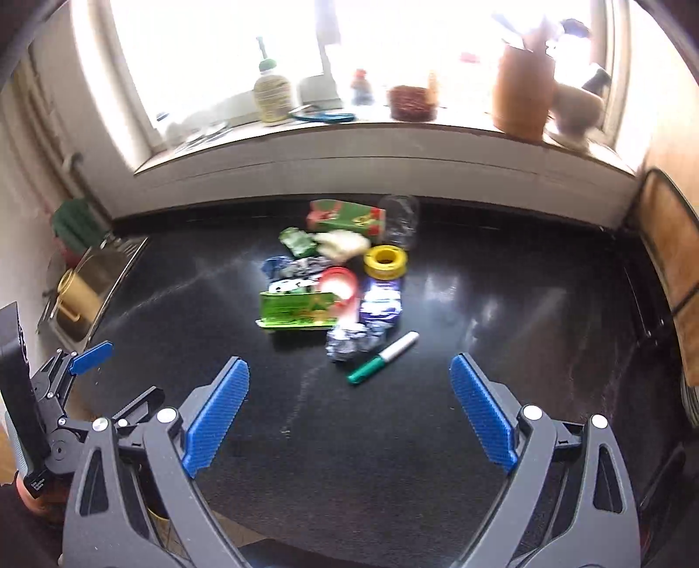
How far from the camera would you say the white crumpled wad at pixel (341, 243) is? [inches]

14.6 in, roughly.

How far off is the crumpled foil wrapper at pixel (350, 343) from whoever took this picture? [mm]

Roughly 289 mm from the viewpoint.

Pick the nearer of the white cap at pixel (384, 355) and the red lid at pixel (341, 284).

The white cap is nearer.

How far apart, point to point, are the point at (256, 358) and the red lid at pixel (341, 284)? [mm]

Just about 151 mm.

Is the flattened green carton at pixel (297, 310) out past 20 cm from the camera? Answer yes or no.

Yes

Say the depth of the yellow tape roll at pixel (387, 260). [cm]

38.1 cm.

